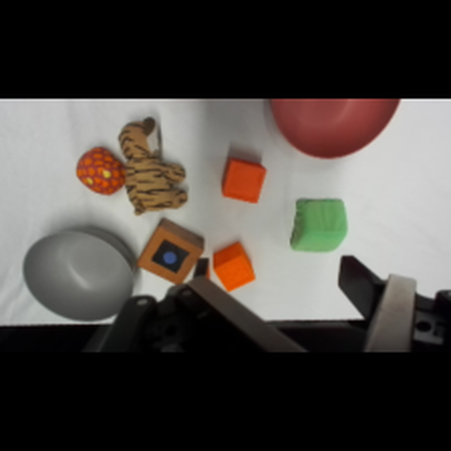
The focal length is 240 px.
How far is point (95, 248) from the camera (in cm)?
44.6
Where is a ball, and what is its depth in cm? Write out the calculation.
Location: (99, 170)
Edge pixels: (89, 186), (114, 157)
Apparent size = √((114 - 89)² + (186 - 157)²) = 38 px
Actual size ≈ 5.5 cm
Depth = focal length · actual size / apparent size = 240 · 5.5 / 38 = 34.7 cm
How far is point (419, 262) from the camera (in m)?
0.50
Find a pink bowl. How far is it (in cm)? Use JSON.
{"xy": [333, 125], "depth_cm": 38.1}
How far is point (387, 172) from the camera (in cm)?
42.3
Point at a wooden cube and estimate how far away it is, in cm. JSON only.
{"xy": [170, 252], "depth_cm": 42.1}
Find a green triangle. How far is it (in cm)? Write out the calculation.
Location: (321, 224)
Edge pixels: (319, 200), (319, 250)
Apparent size = 250 - 200 = 50 px
Actual size ≈ 8.8 cm
Depth = focal length · actual size / apparent size = 240 · 8.8 / 50 = 42.2 cm
